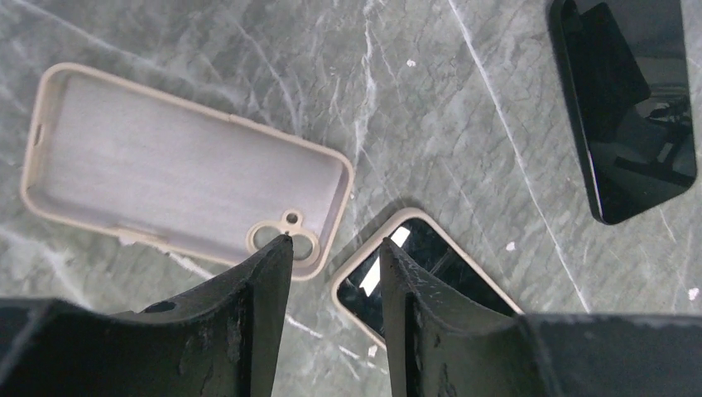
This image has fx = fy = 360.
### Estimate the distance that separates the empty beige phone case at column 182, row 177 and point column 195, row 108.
roughly 3.7 centimeters

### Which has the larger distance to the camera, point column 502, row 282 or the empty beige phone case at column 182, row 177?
point column 502, row 282

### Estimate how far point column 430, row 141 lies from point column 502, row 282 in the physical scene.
roughly 10.9 centimeters

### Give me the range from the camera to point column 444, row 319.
roughly 6.8 centimeters

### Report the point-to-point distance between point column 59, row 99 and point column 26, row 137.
roughly 2.5 centimeters

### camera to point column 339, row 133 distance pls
roughly 19.5 centimeters

